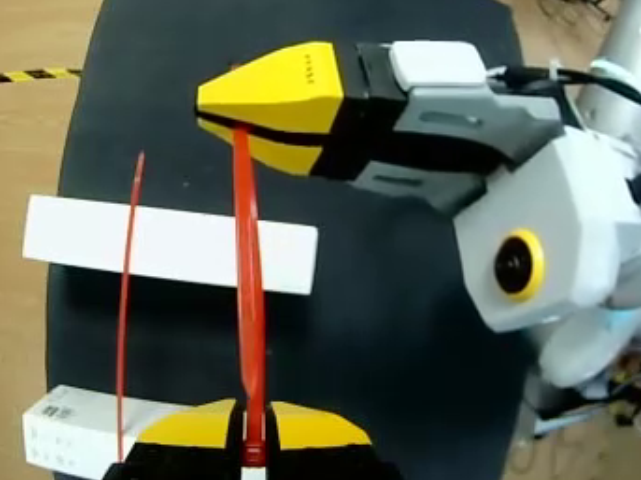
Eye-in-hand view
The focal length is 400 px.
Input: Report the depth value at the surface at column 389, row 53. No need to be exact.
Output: The depth is 12 cm.
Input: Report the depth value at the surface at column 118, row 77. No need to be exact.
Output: The depth is 43 cm.
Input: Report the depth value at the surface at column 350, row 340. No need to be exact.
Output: The depth is 48 cm.
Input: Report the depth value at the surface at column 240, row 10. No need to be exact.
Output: The depth is 47 cm.
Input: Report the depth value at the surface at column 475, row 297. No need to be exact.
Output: The depth is 17 cm.
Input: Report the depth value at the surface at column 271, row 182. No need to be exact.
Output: The depth is 47 cm.
